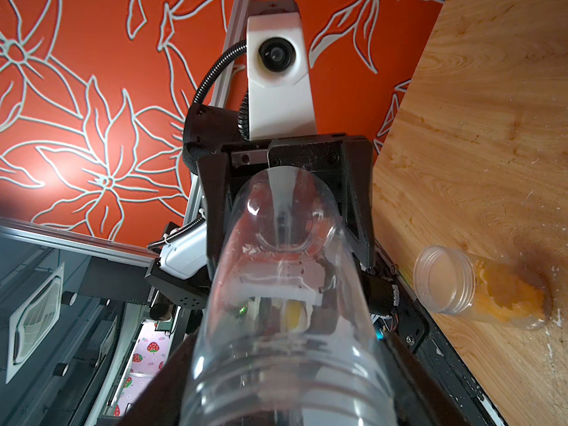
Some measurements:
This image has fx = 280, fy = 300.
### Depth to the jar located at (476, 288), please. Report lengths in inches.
11.3 inches

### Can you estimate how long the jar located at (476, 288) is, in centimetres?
14.6 centimetres

